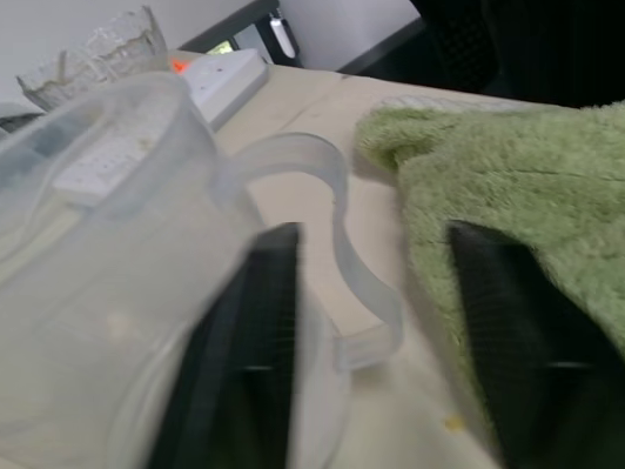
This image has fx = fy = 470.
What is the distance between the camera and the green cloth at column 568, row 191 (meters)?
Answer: about 0.128 m
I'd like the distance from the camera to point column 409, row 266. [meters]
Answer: about 0.176 m
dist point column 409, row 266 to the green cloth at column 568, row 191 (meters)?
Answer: about 0.065 m
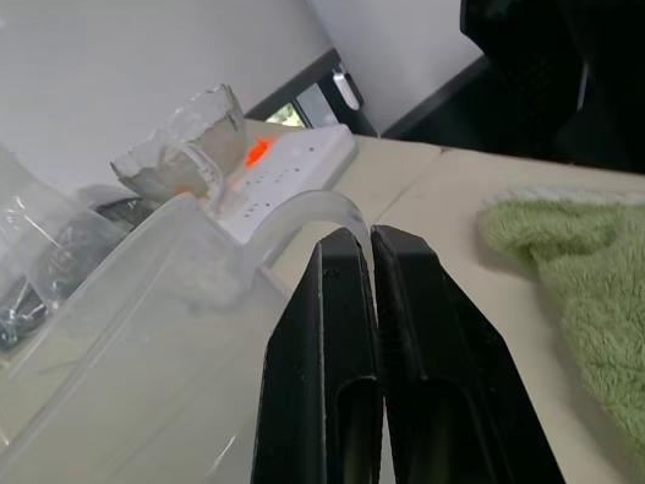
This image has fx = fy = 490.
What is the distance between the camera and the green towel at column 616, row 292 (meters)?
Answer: about 0.161 m
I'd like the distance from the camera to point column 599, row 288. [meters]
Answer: about 0.168 m
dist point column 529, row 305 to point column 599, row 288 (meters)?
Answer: about 0.045 m
